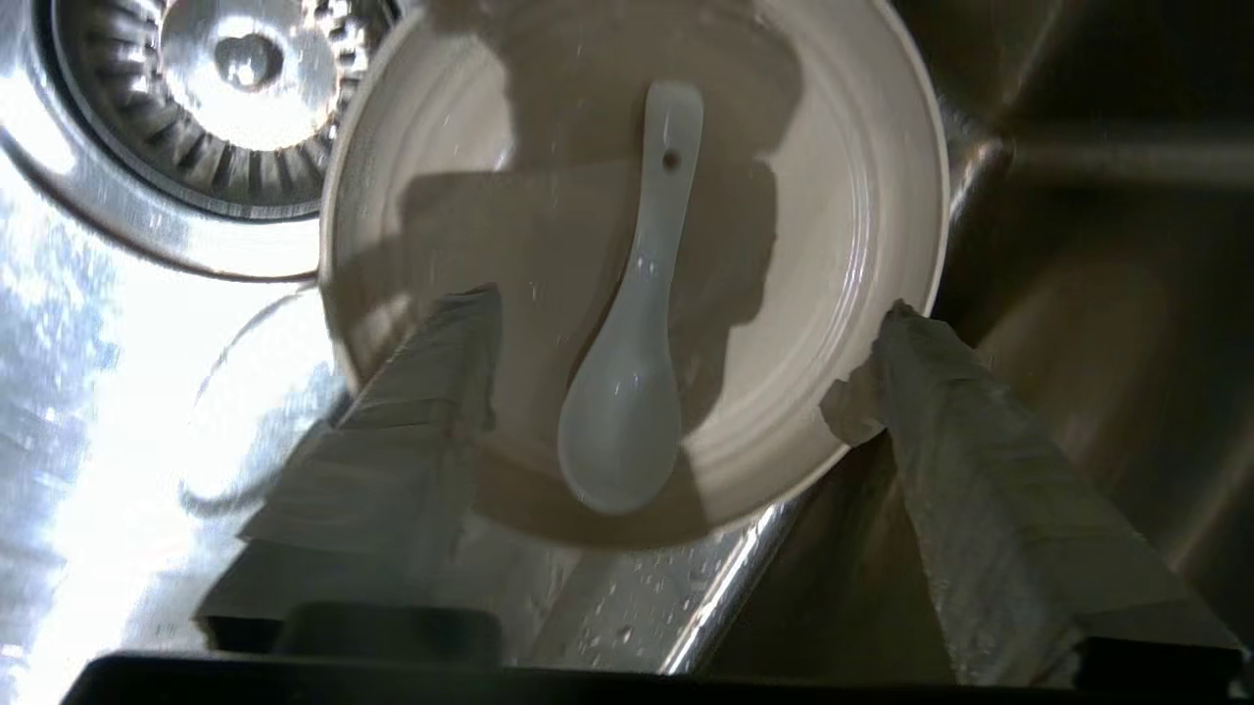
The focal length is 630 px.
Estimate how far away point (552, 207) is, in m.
0.196
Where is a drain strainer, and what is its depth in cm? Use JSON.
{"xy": [211, 81], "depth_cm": 16.7}
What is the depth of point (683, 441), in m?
0.228
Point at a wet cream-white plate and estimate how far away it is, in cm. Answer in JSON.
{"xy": [481, 194], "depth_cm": 18.7}
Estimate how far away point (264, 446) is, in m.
0.201
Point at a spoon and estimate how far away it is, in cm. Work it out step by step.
Position in the image: (620, 409)
Opposite edges: (611, 513), (654, 83)
Size in pixels = √((654 - 611)² + (513 - 83)²) = 432 px
Physical size ≈ 14.2 cm
Depth = focal length · physical size / size in pixels = 630 · 14.2 / 432 = 20.7 cm
